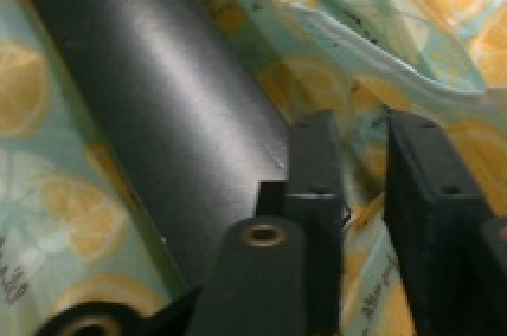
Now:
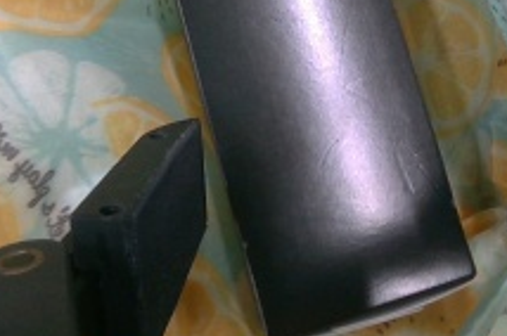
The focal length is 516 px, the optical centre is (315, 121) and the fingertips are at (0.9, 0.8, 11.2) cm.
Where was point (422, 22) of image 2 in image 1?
[285, 80]
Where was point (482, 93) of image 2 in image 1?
[347, 116]
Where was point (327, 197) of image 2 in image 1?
[219, 188]
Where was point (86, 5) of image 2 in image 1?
[17, 119]
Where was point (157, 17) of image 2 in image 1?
[77, 130]
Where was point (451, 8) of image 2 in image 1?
[303, 65]
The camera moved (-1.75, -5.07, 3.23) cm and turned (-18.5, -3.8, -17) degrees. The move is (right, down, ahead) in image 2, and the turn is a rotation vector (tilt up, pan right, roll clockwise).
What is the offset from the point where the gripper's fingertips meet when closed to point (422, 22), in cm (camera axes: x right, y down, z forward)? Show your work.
In image 1: (285, 80)
Lens distortion: small
Corrected for the turn = (285, 80) rotated by (18.5, 3.8, 17) degrees = (359, -98)
Parallax in y = -98 − 22 = -120 px
Pixels from centre = -98 − 121 = -219 px
Depth = (focal length × move down − pixels from centre × move ahead) ÷ parallax = (516 × (-5.07) − (-219) × 3.23) ÷ (-120) = (-2616.12 − (-707.37)) ÷ (-120) = -1908.75 ÷ (-120) = 15.9 cm
Right of the camera = (x − centre x) × depth ÷ focal length = (422 − 315) × 15.9 ÷ 516 = 3.3 cm
Down from the camera = (y − centre y) × depth ÷ focal length = (22 − 121) × 15.9 ÷ 516 = -3.1 cm
Offset = (right, down, depth) − fingertips = (3.3, -3.1, 15.9) − (0.9, 0.8, 11.2) = (2.4, -3.9, 4.7) cm
Between the fingers? no
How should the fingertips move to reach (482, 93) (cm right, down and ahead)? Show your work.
In image 1: (347, 116)
Lens distortion: small
Corrected for the turn = (347, 116) rotated by (18.5, 3.8, 17) degrees = (410, -39)
Parallax in y = -39 − 93 = -132 px
Pixels from centre = -39 − 121 = -160 px
Depth = (focal length × move down − pixels from centre × move ahead) ÷ parallax = (516 × (-5.07) − (-160) × 3.23) ÷ (-132) = (-2616.12 − (-516.8)) ÷ (-132) = -2099.32 ÷ (-132) = 15.9 cm
Right of the camera = (x − centre x) × depth ÷ focal length = (482 − 315) × 15.9 ÷ 516 = 5.1 cm
Down from the camera = (y − centre y) × depth ÷ focal length = (93 − 121) × 15.9 ÷ 516 = -0.9 cm
Offset = (right, down, depth) − fingertips = (5.1, -0.9, 15.9) − (0.9, 0.8, 11.2) = (4.2, -1.7, 4.7) cm
Between the fingers? no
